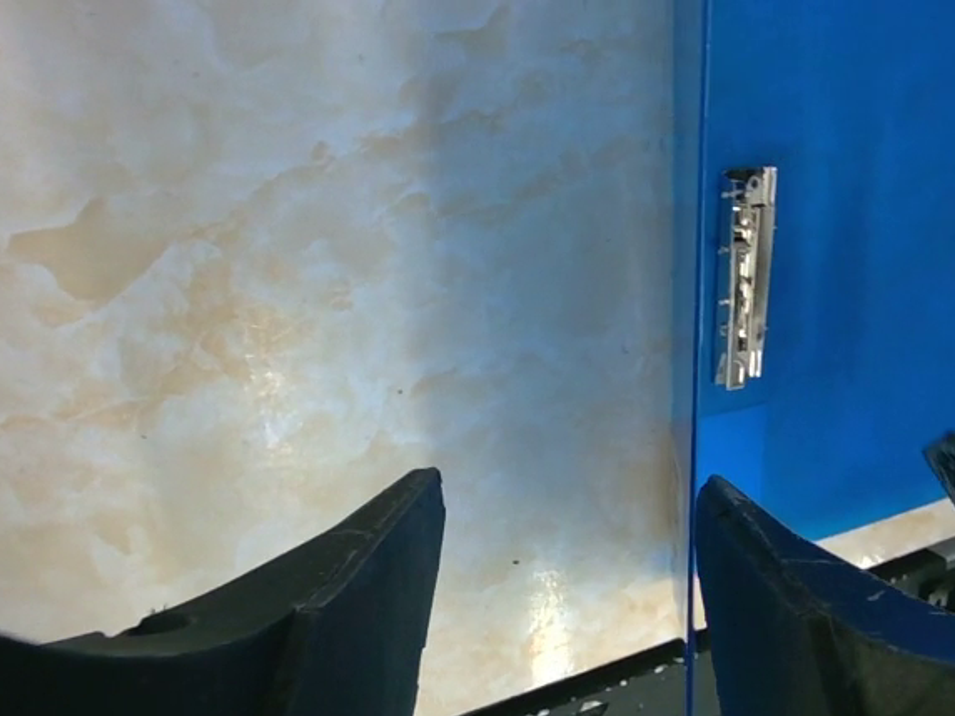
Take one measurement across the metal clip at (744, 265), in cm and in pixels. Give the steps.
Physical span ≈ 10.4 cm
Edges: (739, 388), (749, 170)
Span in the image = √((749 - 739)² + (388 - 170)²) = 218 px
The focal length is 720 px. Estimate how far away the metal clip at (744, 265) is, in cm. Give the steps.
Distance from the camera = focal length × physical span / span in the image = 720 × 10.4 / 218 = 34.3 cm
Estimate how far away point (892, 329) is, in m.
0.39
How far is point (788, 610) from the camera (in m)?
0.08
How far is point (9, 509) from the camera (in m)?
0.24
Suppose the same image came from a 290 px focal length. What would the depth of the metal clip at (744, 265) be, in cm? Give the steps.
Distance from the camera = focal length × physical span / span in the image = 290 × 10.4 / 218 = 13.8 cm
